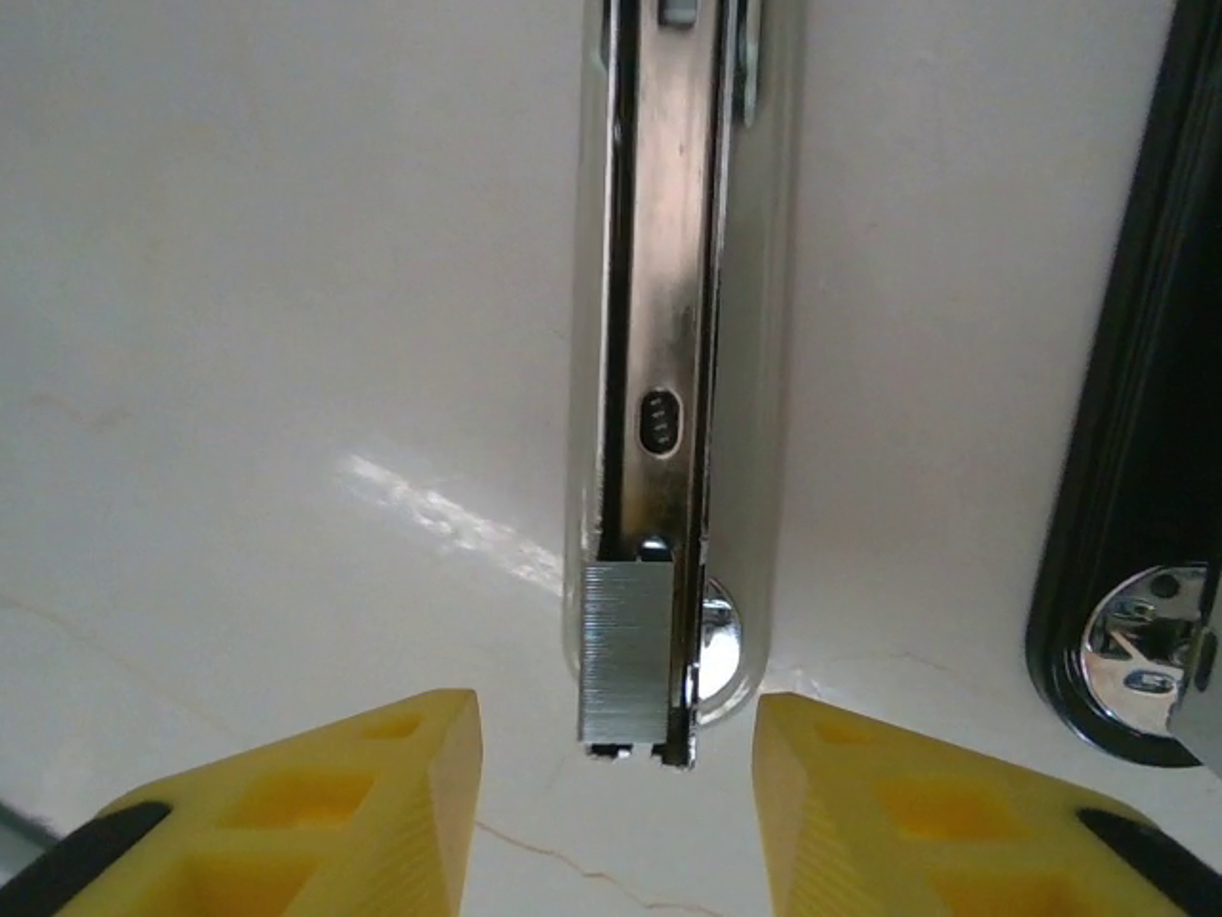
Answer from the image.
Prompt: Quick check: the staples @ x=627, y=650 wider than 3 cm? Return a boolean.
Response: False

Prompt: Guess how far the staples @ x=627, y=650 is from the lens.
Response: 4.1 in or so.

